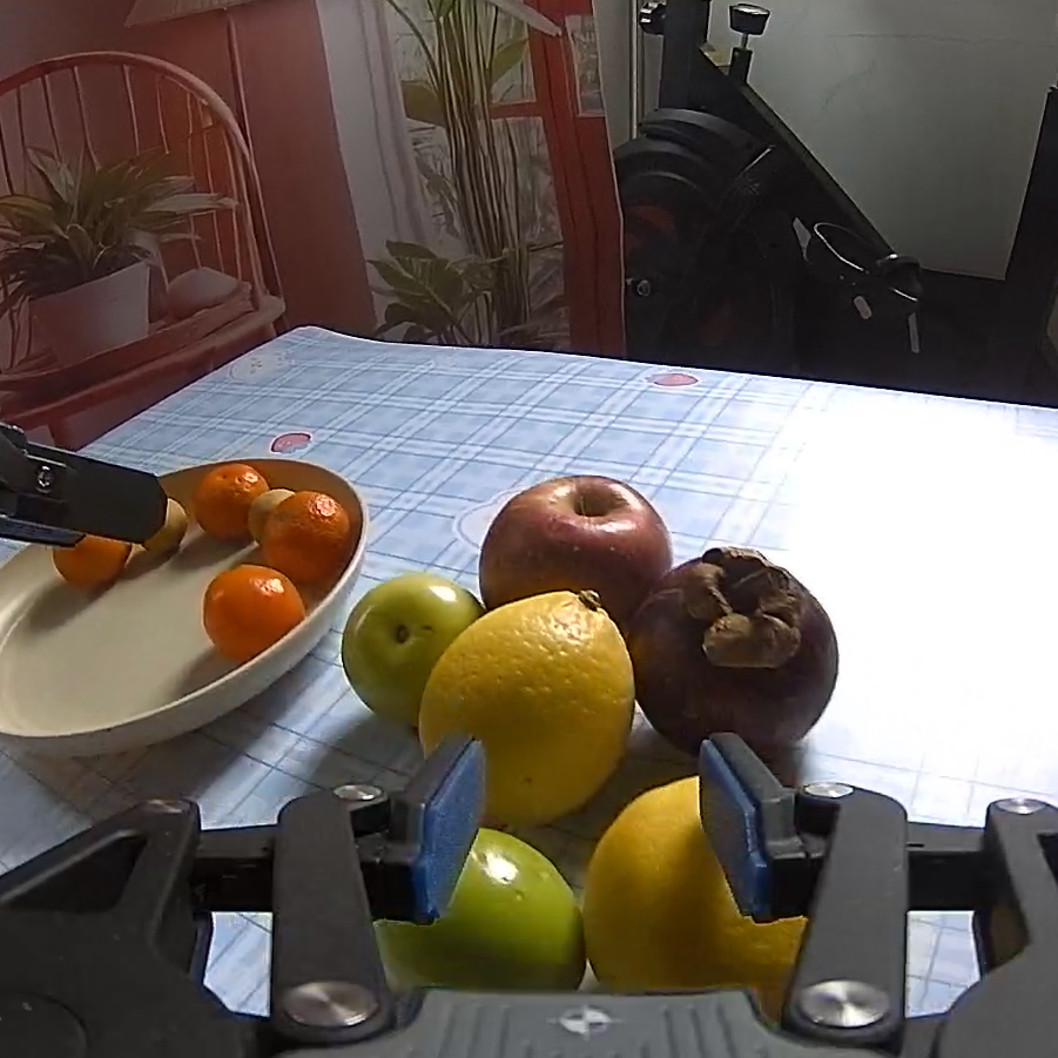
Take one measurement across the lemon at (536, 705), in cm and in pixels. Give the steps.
True size: about 5.3 cm
Endpoints: (470, 626), (602, 784)
Size in the image = sqrt((602 - 470)^2 + (784 - 626)^2) = 206 px
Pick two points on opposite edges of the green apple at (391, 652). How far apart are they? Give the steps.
True size: about 4.4 cm
Endpoints: (362, 700), (438, 577)
Size in the image = sqrt((438 - 362)^2 + (700 - 577)^2) = 145 px
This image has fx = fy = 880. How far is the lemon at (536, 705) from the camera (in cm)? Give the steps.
Depth = focal length * true size / size in the image = 880 * 5.3 / 206 = 22.6 cm
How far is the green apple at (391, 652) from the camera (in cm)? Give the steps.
Depth = focal length * true size / size in the image = 880 * 4.4 / 145 = 26.7 cm
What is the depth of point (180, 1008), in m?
0.052
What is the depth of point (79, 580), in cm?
35.4
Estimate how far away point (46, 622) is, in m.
0.342
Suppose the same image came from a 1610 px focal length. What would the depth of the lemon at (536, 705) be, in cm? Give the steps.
Depth = focal length * true size / size in the image = 1610 * 5.3 / 206 = 41.4 cm
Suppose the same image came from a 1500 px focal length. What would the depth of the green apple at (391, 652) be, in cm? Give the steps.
Depth = focal length * true size / size in the image = 1500 * 4.4 / 145 = 45.5 cm
